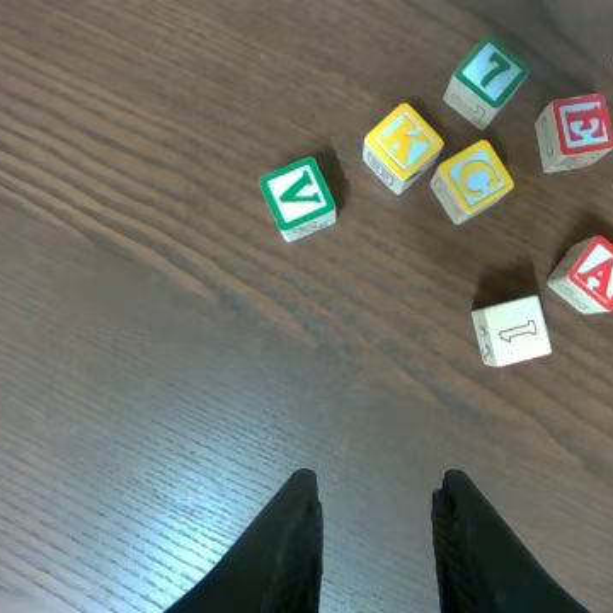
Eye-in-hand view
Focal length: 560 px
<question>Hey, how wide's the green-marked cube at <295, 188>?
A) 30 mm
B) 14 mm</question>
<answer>A</answer>
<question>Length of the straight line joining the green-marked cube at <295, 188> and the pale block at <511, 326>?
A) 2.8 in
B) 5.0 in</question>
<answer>B</answer>
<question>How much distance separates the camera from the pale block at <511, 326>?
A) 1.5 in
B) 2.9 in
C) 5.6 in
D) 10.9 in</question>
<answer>D</answer>
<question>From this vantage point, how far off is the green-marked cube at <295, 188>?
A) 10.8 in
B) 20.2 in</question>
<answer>A</answer>
